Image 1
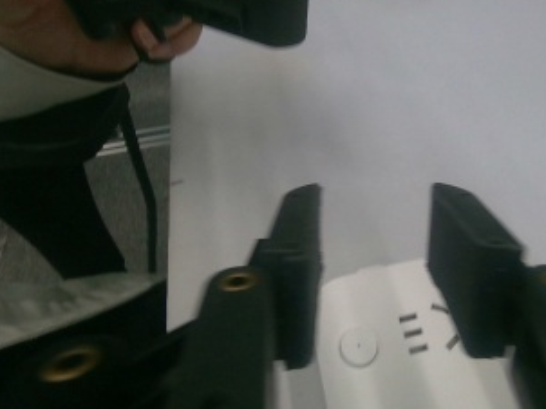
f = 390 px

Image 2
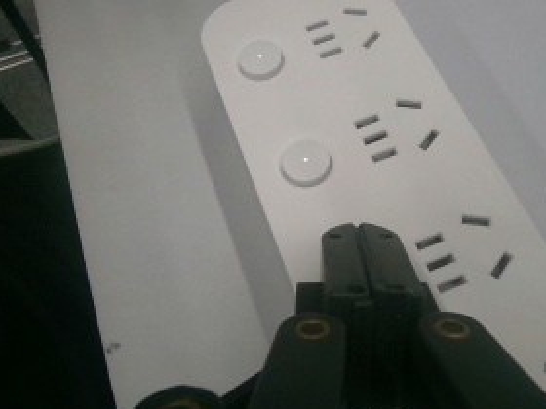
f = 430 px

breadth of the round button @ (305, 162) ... 1.4cm.
